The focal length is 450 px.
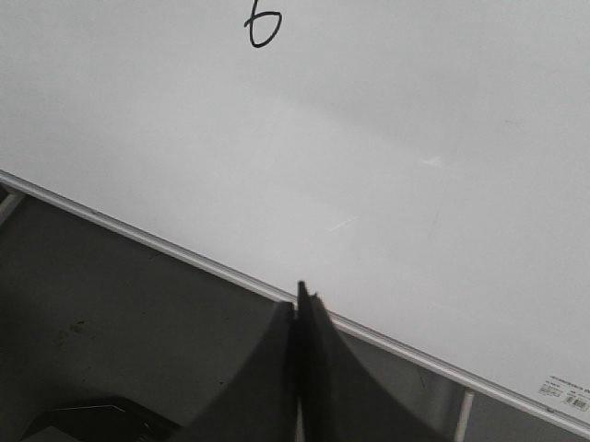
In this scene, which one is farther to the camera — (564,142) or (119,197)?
(119,197)

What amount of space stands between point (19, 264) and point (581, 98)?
52.82 inches

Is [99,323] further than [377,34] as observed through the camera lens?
Yes

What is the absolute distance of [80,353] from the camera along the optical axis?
1.148 metres

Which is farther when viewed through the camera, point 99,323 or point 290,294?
point 99,323

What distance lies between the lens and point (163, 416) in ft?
3.546

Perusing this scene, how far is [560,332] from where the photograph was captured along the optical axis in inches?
15.90

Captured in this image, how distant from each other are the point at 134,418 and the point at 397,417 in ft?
3.527

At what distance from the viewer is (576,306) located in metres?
0.388

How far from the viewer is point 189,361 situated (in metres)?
1.143

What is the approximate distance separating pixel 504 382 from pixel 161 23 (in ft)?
1.530

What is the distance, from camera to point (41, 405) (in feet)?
3.547

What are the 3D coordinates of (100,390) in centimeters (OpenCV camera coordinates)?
(-46.2, 43.6, 110.7)

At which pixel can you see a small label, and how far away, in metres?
[568,393], 0.430 metres

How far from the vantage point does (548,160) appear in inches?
13.57

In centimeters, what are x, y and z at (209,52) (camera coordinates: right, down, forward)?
(-7.2, -13.9, 39.9)

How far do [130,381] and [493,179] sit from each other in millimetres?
1037

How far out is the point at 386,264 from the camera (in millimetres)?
433
